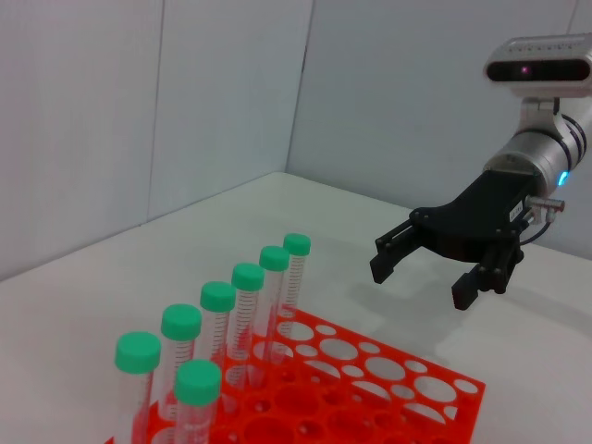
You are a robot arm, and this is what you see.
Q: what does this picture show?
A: A robot gripper with a camera mounted on it hovers over a white surface near a red rack holding clear tubes with green caps.
Q: need distance pixel (x=543, y=192) to pixel (x=355, y=71)
Use centimeters.
A: 49.8
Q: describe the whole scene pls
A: A red rack with round holes sits on a white surface, with a group of green-capped clear tubes standing toward its left side and many holes on the right empty. A robot arm with a black two-fingered gripper and a camera on top reaches in from the upper right. Plain pale walls or panels close off the background.
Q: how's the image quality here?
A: Slightly soft and grainy, evenly lit
Q: In terms of distance from the camera, by what margin does pixel (x=401, y=174) exceed pixel (x=66, y=291) in centimeters?
A: 42.5
Q: How far away from the viewer does pixel (x=350, y=156) sit in centimeters?
A: 97.0
Q: Give me the range from the camera to the pale wall near (x=185, y=111). Use centimeters.
A: 69.0
